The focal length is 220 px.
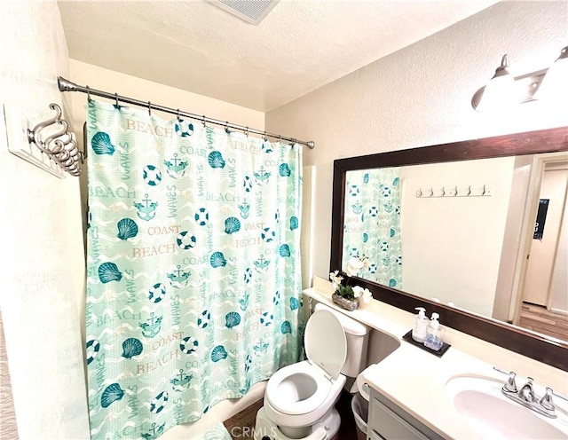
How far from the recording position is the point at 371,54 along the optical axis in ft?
4.42

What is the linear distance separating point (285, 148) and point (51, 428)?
1.74m

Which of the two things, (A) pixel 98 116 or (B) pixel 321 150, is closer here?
(A) pixel 98 116

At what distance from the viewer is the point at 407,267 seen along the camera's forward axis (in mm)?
1387

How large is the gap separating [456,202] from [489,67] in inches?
24.9

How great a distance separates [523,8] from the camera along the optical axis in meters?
0.92

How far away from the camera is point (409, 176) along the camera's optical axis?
1343 mm

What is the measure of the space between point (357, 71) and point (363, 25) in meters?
0.39

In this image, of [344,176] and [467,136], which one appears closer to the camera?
[467,136]

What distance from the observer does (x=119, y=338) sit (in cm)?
120

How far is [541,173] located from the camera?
0.93m

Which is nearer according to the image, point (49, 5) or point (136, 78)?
point (49, 5)

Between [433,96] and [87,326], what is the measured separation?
2155mm

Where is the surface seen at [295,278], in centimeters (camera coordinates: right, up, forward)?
(10, -50, 185)

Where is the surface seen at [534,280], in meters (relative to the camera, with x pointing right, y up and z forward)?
(1.10, -0.27, 0.96)

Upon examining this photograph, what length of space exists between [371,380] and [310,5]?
169 centimetres

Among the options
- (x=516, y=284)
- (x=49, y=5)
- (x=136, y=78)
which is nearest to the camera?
(x=49, y=5)

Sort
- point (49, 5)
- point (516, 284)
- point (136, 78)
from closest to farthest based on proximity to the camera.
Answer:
1. point (49, 5)
2. point (516, 284)
3. point (136, 78)

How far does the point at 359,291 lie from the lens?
4.91 feet

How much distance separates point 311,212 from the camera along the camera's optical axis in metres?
1.92

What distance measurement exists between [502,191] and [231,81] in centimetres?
181

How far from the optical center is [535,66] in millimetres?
910

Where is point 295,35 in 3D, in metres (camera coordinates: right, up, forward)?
(0.06, 1.00, 1.19)
